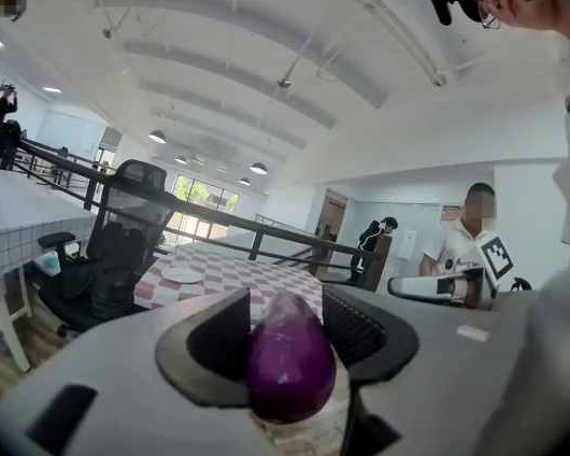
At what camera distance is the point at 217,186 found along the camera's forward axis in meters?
6.086

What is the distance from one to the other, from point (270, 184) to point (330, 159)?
11.307 ft

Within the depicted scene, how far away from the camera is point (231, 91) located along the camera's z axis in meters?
3.074

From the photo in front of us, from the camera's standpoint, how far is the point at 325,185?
4136mm

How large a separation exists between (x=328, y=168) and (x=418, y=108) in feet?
7.175

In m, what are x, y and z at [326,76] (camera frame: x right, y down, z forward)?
(0.742, -2.599, 2.098)

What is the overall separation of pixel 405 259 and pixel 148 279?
436.2cm

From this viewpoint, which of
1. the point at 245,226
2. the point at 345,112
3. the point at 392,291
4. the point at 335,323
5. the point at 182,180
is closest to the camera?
the point at 335,323

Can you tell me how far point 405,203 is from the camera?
3.549m

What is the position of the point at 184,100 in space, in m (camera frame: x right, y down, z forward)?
(-2.795, -3.477, 3.261)

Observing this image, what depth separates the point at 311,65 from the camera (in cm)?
198.4

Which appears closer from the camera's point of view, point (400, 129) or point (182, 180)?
point (400, 129)

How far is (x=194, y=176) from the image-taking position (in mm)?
5816

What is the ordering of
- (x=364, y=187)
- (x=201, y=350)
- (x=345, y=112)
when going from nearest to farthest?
1. (x=201, y=350)
2. (x=345, y=112)
3. (x=364, y=187)

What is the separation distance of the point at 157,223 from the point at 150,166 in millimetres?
360

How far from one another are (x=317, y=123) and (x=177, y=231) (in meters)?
3.834

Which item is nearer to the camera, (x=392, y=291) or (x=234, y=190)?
(x=392, y=291)

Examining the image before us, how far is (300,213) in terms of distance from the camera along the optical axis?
4711mm

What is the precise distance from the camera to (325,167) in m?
3.668

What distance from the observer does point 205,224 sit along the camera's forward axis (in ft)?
21.866

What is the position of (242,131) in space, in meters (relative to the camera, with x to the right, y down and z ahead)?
(-1.365, -3.078, 4.590)

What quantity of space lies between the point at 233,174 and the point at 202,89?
3.415 metres

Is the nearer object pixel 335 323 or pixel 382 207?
pixel 335 323
